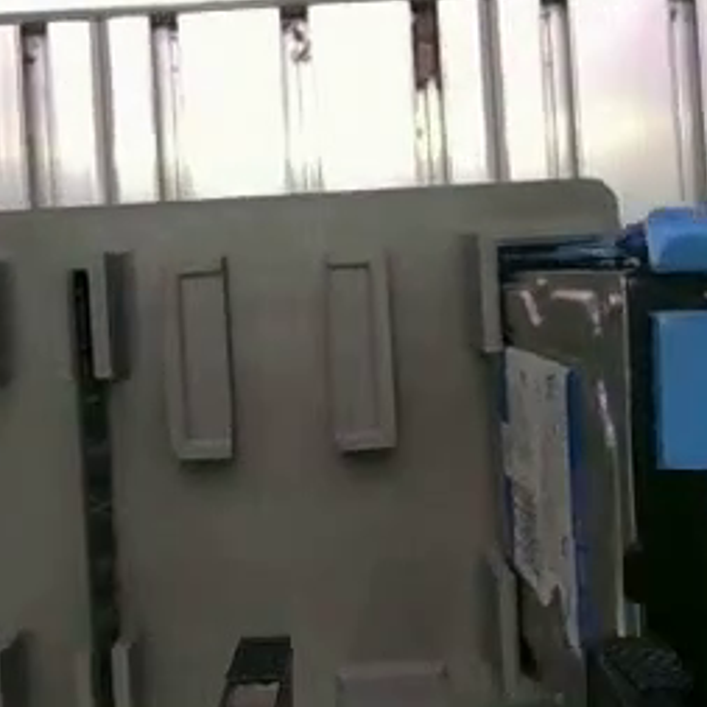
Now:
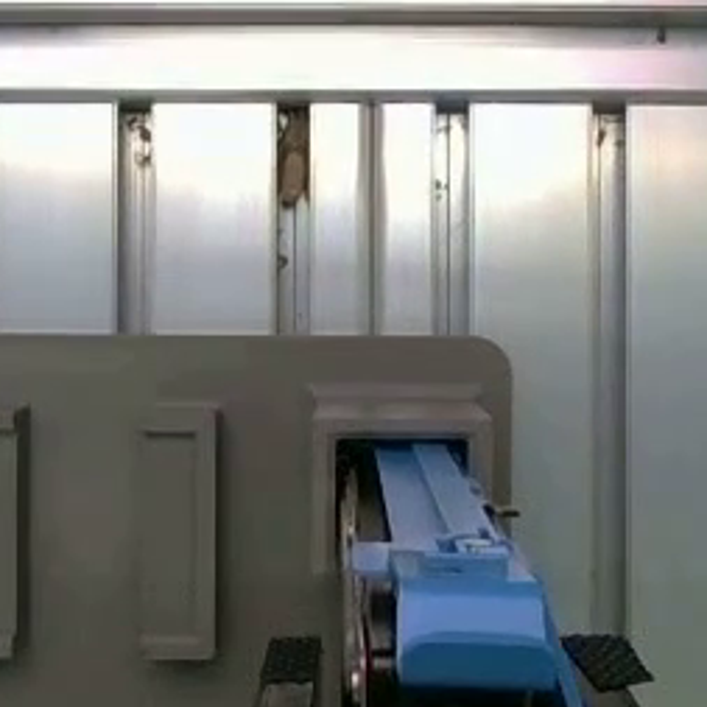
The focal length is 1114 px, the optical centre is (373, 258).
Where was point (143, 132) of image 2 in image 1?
[297, 34]
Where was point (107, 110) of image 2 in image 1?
[271, 14]
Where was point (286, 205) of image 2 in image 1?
[419, 85]
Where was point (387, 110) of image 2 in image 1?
[500, 1]
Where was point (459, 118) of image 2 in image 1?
[557, 6]
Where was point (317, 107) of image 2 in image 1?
[442, 2]
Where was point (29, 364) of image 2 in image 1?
[225, 222]
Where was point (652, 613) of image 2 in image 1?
out of view
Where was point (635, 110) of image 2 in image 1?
out of view
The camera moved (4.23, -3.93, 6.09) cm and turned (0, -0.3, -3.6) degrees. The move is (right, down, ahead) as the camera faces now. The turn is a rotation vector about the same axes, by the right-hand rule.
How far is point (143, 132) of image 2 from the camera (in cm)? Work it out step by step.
Same point in image 1: (297, 34)
Lens distortion: small
Without the rotation = (297, 34) rotated by (0, 0.3, 3.6) degrees = (317, 30)
Disparity in x = 317 - 143 = 174 px
Pixels from centre = 317 - 373 = -56 px
Depth = (focal length * move right - pixels from centre * move ahead) / disparity = (1114 * 4.23 - (-56) * 6.09) / 174 = (4712.22 - (-341.04)) / 174 = 5053.26 / 174 = 29.0 cm
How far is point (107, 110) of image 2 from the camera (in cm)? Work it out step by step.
Same point in image 1: (271, 14)
Lens distortion: small
Without the rotation = (271, 14) rotated by (0, 0.3, 3.6) degrees = (292, 8)
Disparity in x = 292 - 107 = 185 px
Pixels from centre = 292 - 373 = -81 px
Depth = (focal length * move right - pixels from centre * move ahead) / disparity = (1114 * 4.23 - (-81) * 6.09) / 185 = (4712.22 - (-493.29)) / 185 = 5205.51 / 185 = 28.1 cm
